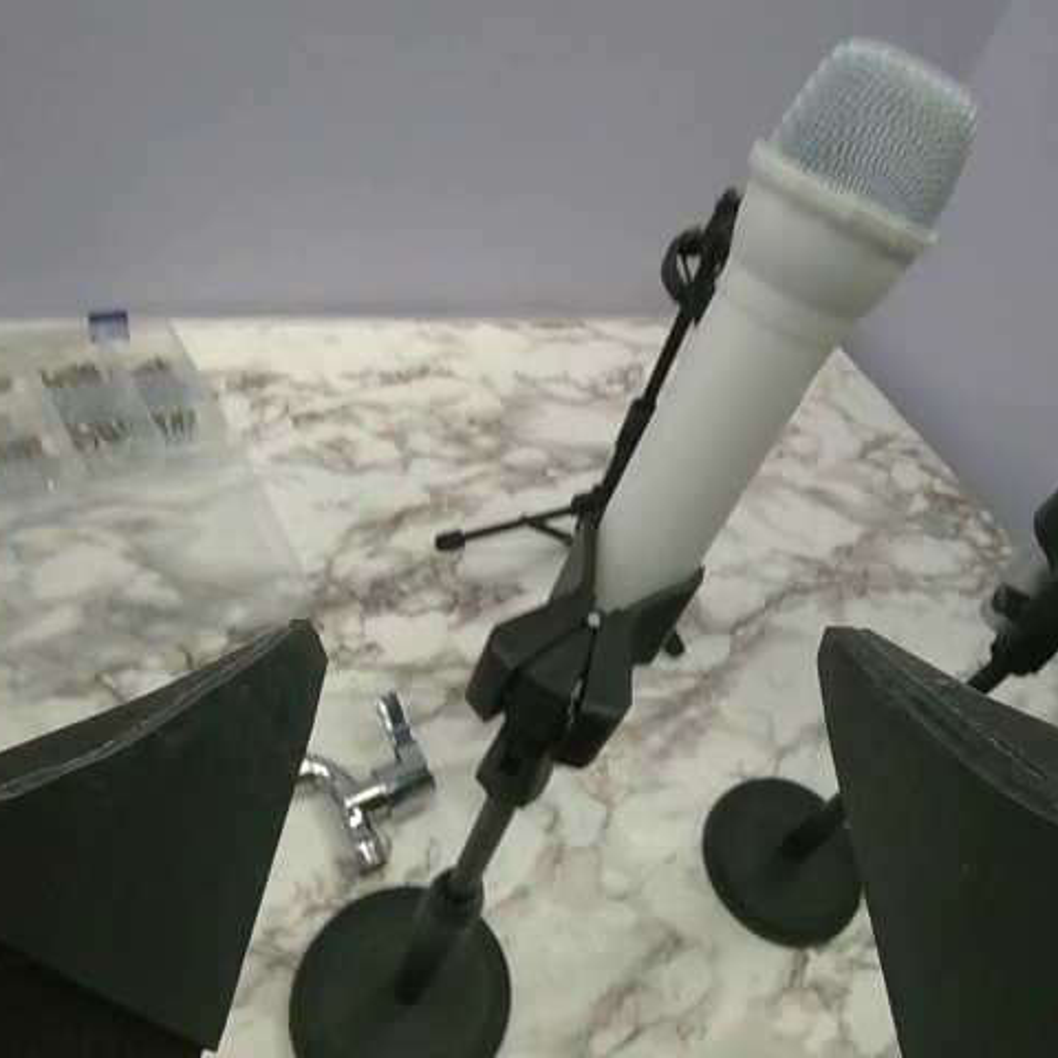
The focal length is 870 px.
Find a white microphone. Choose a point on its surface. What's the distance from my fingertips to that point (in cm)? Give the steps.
Where the fingertips would meet: at (574, 648), depth: about 14.9 cm
White microphone: at (854, 177), depth: about 19.0 cm
Forward = object depth - fingertip depth = 19.0 - 14.9 = 4.1 cm
Right of the fingertips: about 6.0 cm
Down from the fingertips: about -9.9 cm
Straight-line distance = sqrt(forward^2 + right^2 + down^2) = sqrt(4.1^2 + 6.0^2 + (-9.9)^2) = 12.3 cm
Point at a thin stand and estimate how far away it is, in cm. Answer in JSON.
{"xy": [702, 243], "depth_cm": 42.0}
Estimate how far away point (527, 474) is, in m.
0.73
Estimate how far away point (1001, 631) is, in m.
0.39
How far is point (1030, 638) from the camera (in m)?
0.37
